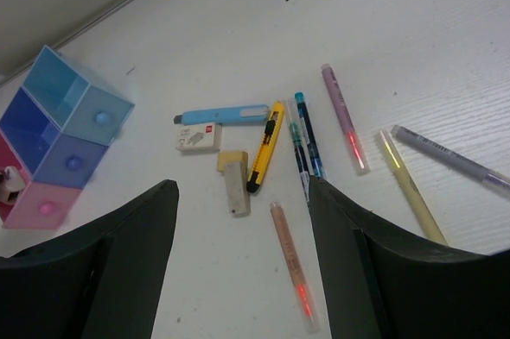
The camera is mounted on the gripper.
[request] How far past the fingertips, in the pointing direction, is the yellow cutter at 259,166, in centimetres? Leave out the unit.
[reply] 13.1
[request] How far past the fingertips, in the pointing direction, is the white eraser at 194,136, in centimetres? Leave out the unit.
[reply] 18.5
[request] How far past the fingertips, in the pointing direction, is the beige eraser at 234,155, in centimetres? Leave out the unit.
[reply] 14.8
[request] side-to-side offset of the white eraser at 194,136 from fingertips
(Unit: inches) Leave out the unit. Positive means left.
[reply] +2.6
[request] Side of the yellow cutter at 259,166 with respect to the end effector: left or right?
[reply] right
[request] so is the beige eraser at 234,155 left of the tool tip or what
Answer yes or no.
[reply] yes
